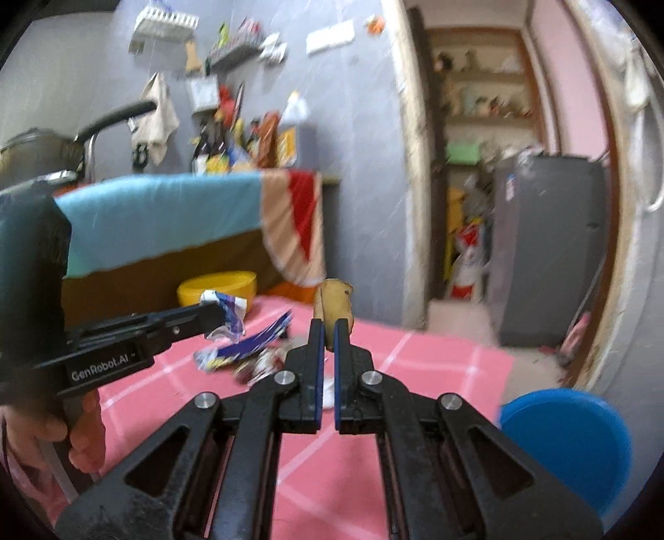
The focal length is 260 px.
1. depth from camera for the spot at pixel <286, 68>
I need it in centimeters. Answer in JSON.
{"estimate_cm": 69.8}
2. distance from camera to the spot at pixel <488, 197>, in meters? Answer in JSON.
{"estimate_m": 1.288}
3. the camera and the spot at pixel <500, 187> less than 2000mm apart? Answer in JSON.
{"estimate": true}
